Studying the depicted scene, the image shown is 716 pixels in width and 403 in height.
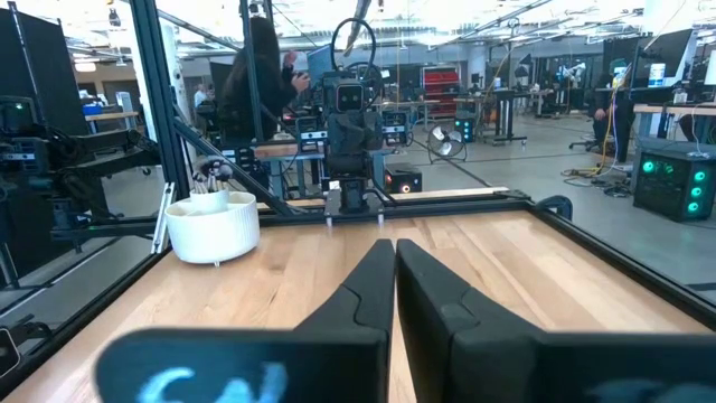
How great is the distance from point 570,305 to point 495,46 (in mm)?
4203

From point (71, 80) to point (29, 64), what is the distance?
0.339m

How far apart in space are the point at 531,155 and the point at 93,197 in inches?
162.55

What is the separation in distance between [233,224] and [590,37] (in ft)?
15.726

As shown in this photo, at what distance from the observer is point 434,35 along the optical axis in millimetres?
3908

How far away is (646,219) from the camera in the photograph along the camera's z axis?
251.1 cm

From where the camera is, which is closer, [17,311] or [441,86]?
[17,311]

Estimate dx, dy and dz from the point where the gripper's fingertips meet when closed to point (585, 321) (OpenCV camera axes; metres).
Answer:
(0.245, 0.116, 0.295)

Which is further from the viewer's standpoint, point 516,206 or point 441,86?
point 441,86

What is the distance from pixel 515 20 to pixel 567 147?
5.154 feet

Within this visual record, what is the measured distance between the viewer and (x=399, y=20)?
3840 mm

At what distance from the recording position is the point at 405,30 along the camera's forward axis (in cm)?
387.9

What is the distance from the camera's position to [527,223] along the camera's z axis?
0.698 meters

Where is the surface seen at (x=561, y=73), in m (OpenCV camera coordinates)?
(2.302, -1.460, 4.096)

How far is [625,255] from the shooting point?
510 mm

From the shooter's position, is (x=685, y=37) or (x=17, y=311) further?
(x=685, y=37)

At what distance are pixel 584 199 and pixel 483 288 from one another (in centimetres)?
302.9

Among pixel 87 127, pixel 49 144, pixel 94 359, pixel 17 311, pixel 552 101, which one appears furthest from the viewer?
pixel 552 101

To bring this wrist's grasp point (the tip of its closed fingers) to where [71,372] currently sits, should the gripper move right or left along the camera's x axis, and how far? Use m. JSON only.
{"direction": "left", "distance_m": 0.310}

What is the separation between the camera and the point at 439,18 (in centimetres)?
382.9

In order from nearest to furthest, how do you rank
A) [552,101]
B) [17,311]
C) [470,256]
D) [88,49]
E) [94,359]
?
[94,359], [470,256], [17,311], [88,49], [552,101]

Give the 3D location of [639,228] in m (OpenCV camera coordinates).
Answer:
(1.856, 0.180, 2.376)

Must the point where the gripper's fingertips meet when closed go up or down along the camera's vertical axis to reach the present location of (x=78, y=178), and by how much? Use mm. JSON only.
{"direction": "up", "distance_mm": 66}

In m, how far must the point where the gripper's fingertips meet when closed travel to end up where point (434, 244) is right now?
0.536

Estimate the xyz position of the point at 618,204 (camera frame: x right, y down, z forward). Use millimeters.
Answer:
(2040, 21, 2829)

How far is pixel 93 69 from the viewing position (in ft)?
11.225

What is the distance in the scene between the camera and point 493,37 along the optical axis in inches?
156.08
